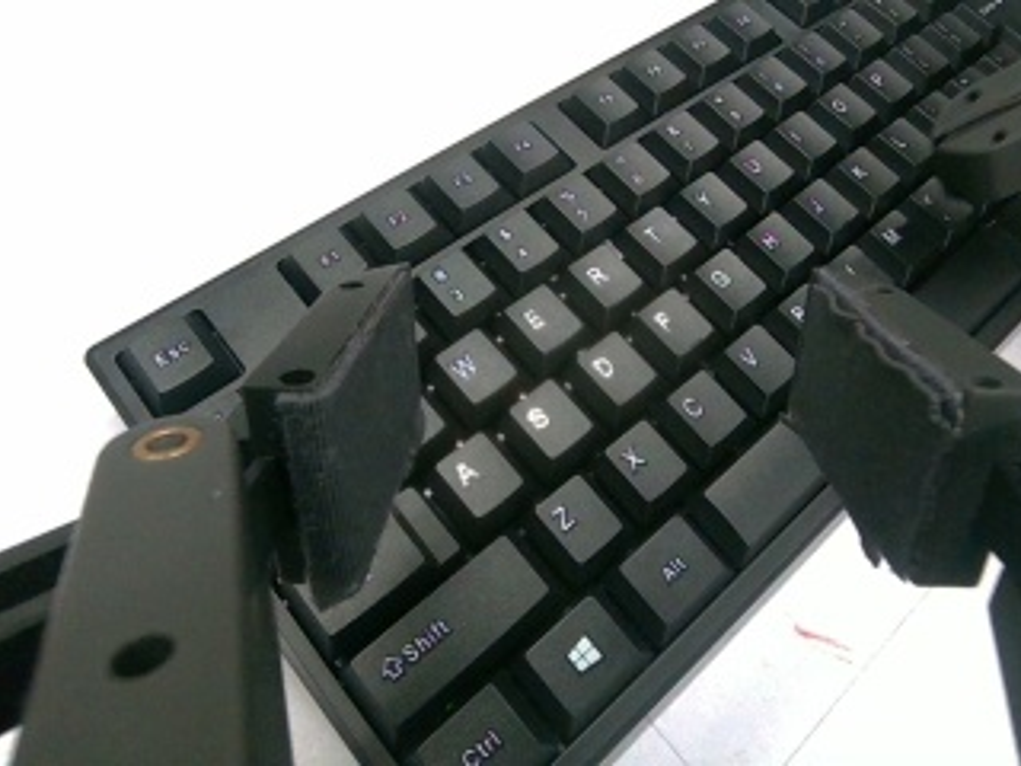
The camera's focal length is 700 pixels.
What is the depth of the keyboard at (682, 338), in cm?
17.3
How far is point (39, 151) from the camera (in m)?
0.183
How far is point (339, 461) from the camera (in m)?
0.081
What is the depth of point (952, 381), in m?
0.077
